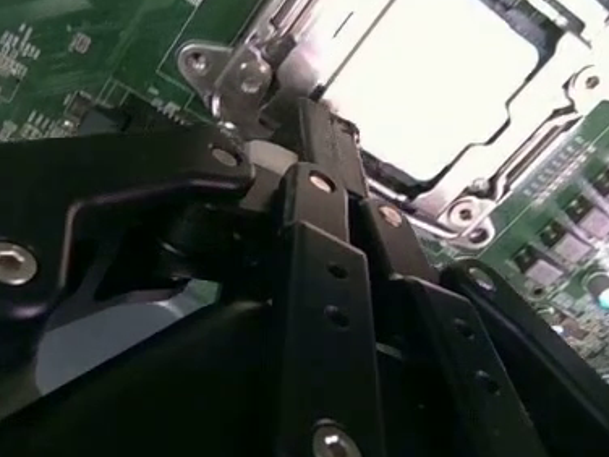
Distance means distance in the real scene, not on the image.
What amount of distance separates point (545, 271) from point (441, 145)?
5.6cm

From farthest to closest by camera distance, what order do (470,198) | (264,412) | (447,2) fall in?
(470,198), (447,2), (264,412)

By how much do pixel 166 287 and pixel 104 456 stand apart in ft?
0.160

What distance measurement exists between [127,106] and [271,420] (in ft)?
0.371

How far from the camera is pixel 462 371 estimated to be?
0.282 ft

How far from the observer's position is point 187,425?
0.068 meters

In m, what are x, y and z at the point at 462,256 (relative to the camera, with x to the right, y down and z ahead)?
(0.047, 0.008, 0.197)

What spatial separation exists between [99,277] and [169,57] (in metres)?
0.075

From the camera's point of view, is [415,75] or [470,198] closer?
[415,75]

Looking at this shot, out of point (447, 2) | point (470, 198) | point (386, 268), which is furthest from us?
point (470, 198)

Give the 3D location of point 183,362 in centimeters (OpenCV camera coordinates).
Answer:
(-1.4, 1.5, 7.6)

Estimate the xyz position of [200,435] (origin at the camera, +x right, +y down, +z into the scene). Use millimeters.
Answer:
(-11, 21, 68)

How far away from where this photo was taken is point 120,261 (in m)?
0.103

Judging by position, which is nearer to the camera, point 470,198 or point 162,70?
point 162,70

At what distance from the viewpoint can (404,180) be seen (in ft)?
0.569

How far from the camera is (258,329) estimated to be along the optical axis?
0.086m

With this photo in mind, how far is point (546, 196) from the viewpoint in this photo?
0.613 ft

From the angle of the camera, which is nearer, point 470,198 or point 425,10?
point 425,10

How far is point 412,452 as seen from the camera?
0.258 feet

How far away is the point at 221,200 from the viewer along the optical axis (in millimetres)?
107

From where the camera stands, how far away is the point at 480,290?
116 mm

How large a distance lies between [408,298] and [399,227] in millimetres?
26
